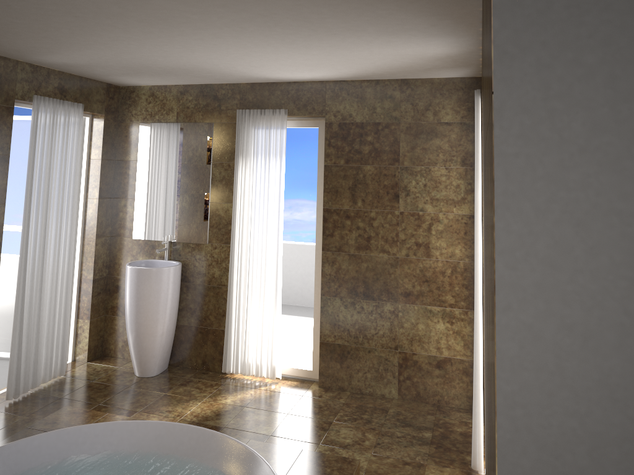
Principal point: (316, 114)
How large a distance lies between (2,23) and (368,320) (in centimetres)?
330

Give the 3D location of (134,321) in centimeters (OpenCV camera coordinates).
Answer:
(-149, 169, 437)

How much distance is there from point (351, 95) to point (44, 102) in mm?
2461

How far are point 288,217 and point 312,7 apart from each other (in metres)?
17.2

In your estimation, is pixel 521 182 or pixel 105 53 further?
pixel 105 53

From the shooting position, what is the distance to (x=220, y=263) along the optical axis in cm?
466

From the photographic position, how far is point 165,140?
4954 mm

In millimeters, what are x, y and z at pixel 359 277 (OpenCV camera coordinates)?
(341, 1310, 4300)

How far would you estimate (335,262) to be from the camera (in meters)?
4.37

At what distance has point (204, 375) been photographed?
448 cm

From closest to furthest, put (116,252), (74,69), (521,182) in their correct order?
1. (521,182)
2. (74,69)
3. (116,252)

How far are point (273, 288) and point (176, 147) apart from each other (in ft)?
5.09

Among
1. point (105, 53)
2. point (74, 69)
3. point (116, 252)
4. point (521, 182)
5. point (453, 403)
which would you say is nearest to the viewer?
point (521, 182)

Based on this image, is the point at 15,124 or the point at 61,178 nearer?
the point at 61,178

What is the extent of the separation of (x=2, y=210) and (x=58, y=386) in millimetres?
1481

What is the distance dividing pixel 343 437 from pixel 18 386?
2403 millimetres

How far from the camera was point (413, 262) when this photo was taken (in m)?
4.19

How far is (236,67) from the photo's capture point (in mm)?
4079

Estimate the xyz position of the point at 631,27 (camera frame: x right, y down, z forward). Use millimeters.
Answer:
(271, -75, 461)

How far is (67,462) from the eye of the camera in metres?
2.95

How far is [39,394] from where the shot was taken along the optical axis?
4030mm

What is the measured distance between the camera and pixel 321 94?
15.0ft
